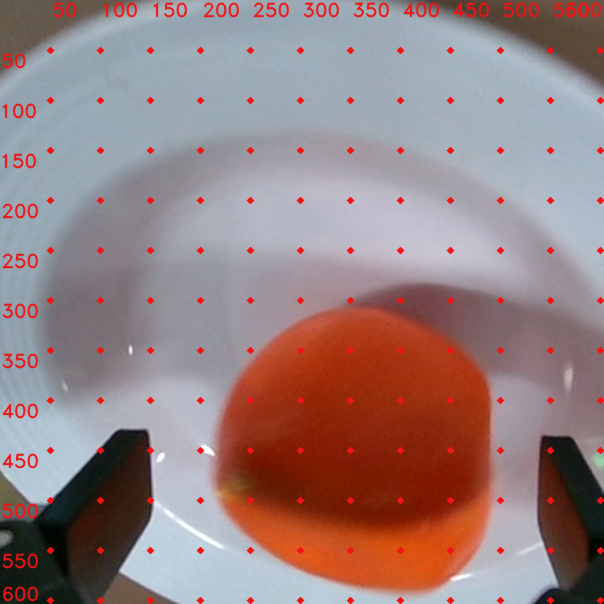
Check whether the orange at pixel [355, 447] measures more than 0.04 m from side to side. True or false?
true
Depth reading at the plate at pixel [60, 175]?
0.151 m
